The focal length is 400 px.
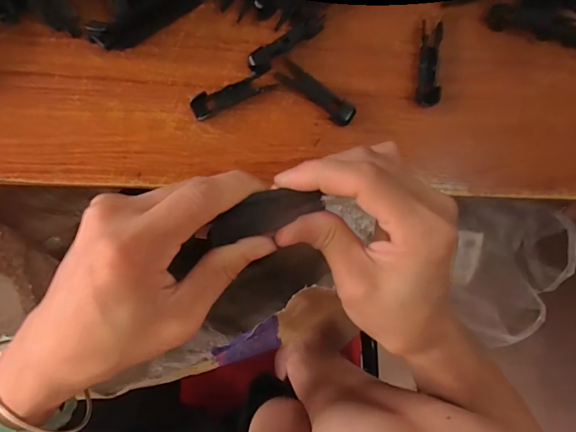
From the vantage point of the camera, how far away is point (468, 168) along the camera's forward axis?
283mm

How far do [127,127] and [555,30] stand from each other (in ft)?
0.975

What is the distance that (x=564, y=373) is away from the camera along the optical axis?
99.9 cm

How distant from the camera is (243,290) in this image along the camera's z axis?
1.532ft

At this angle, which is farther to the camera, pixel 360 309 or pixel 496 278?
pixel 496 278

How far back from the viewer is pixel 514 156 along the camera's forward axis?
0.958 feet

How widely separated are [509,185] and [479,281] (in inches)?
23.09

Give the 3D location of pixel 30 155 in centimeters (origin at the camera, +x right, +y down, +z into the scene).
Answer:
(-15.3, -3.6, 23.9)

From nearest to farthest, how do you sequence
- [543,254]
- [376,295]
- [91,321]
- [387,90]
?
[91,321], [376,295], [387,90], [543,254]

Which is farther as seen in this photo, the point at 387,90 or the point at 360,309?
the point at 387,90

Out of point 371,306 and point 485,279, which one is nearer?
point 371,306

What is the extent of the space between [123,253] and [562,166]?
30.6 centimetres

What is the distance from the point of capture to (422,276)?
17.8cm

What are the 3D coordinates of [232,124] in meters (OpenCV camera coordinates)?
(-0.035, -0.059, 0.257)

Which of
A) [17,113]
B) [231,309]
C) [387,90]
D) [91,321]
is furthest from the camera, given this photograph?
[231,309]

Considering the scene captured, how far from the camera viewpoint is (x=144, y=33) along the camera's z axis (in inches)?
9.55

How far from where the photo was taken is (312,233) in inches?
7.39

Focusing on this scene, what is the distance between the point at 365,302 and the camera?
0.624 ft

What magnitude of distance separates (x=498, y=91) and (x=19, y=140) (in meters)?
0.317

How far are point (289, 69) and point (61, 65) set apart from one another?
13.8 centimetres

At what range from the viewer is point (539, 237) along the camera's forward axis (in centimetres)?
72.6

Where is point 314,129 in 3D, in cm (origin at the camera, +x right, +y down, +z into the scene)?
(1.8, -5.7, 26.6)

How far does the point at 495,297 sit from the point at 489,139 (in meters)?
0.585
